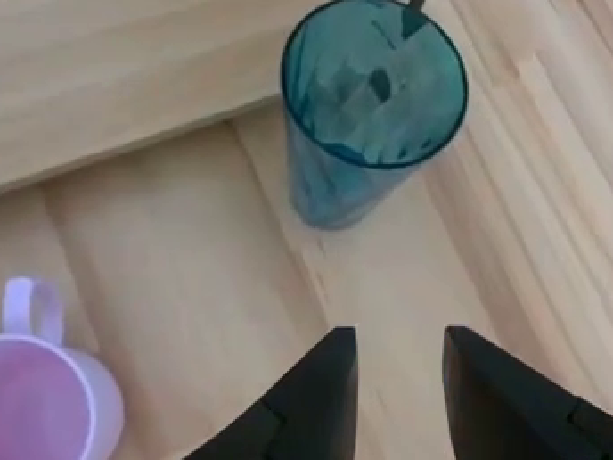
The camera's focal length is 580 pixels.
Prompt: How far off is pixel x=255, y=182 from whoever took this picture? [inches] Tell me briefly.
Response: Close to 16.5 inches.

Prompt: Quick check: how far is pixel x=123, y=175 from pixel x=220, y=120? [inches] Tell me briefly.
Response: It comes to 3.1 inches.

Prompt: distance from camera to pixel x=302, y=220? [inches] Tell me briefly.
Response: 16.3 inches from the camera.

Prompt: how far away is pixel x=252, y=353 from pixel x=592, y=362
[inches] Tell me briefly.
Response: Roughly 9.7 inches in a straight line.

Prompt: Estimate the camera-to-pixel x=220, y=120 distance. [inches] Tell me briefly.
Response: Looks like 15.5 inches.

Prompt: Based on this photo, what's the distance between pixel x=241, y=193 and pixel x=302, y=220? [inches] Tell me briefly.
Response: About 1.8 inches apart.

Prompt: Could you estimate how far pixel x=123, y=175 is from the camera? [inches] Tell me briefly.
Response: About 16.2 inches.

